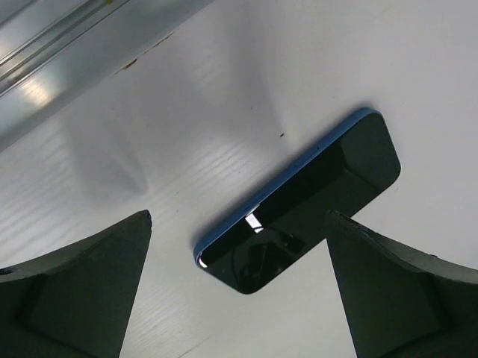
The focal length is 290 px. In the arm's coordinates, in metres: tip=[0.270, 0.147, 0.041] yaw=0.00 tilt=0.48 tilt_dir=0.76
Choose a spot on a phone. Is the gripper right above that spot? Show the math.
Phone: at (352, 163)
Where the gripper would land: (218, 184)
Offset right in the image ≈ 0.089 m
Offset up in the image ≈ 0.002 m
Image right, in the arm's axes = (cos(yaw), sin(yaw)) = (cos(0.00), sin(0.00)) = (1.000, 0.000)
Image up, in the arm's axes = (-sin(yaw), cos(yaw)) = (0.000, 1.000)
Move = offset right · image right + offset up · image up = 0.089 · (1.000, 0.000) + 0.002 · (0.000, 1.000) = (0.089, 0.002) m
Goal = tip + move = (0.270, 0.147) + (0.089, 0.002) = (0.359, 0.149) m
Distance to move = √(0.089² + 0.002²) = 0.089 m
Lined up (within 0.02 m)? 0.089 ≥ 0.02, so no
